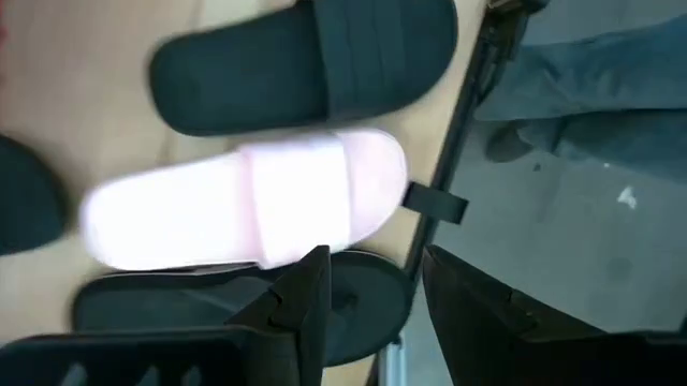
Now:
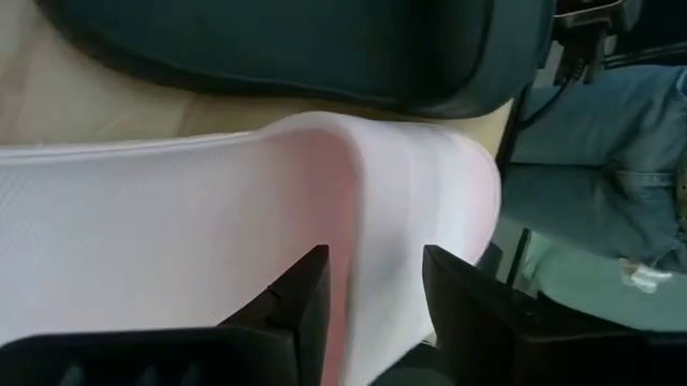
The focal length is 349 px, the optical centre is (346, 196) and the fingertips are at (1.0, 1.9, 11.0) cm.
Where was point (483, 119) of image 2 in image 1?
[423, 103]
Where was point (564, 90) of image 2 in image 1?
[500, 67]
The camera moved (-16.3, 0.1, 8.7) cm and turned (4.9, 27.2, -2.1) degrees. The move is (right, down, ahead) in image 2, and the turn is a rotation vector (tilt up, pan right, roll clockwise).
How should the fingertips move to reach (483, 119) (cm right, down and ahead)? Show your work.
In image 1: (423, 103)
Lens distortion: small
Corrected for the turn = (423, 103) rotated by (-4.9, -27.2, 2.1) degrees = (257, 134)
Parallax in x = 257 - 483 = -226 px
Pixels from centre = 257 - 346 = -89 px
Depth = (focal length * move right - pixels from centre * move ahead) / parallax = (349 * (-16.3) - (-89) * 8.7) / (-226) = (-5688.7 - (-774.3)) / (-226) = -4914.4 / (-226) = 21.7 cm
Right of the camera = (x - centre x) * depth / focal length = (483 - 346) * 21.7 / 349 = 8.5 cm
Down from the camera = (y - centre y) * depth / focal length = (119 - 196) * 21.7 / 349 = -4.8 cm
Offset = (right, down, depth) - fingertips = (8.5, -4.8, 21.7) - (1.0, 1.9, 11.0) = (7.5, -6.7, 10.7) cm
Between the fingers? no
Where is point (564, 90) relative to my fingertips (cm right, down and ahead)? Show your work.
In image 1: (500, 67)
Lens distortion: small
Corrected for the turn = (500, 67) rotated by (-4.9, -27.2, 2.1) degrees = (327, 112)
Parallax in x = 327 - 564 = -237 px
Pixels from centre = 327 - 346 = -19 px
Depth = (focal length * move right - pixels from centre * move ahead) / parallax = (349 * (-16.3) - (-19) * 8.7) / (-237) = (-5688.7 - (-165.3)) / (-237) = -5523.4 / (-237) = 23.3 cm
Right of the camera: about 14.8 cm
Down from the camera: about -7.2 cm
Offset = (right, down, depth) - fingertips = (14.8, -7.2, 23.3) - (1.0, 1.9, 11.0) = (13.8, -9.1, 12.3) cm
Between the fingers? no
